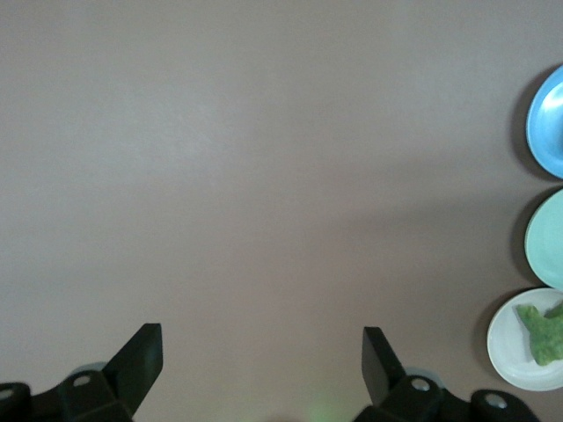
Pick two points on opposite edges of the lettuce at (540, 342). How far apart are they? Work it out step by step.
Real size: about 9.4 cm
Edges: (539, 312), (542, 365)
Size in pixels = sqrt((542 - 539)^2 + (365 - 312)^2) = 53 px
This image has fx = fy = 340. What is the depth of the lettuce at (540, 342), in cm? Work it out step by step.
Distance = focal length * real size / size in pixels = 340 * 9.4 / 53 = 60.3 cm
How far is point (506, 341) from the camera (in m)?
0.638
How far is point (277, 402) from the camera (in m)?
0.678
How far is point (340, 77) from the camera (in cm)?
56.1
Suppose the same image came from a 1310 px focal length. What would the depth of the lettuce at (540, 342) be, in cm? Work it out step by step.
Distance = focal length * real size / size in pixels = 1310 * 9.4 / 53 = 232.3 cm
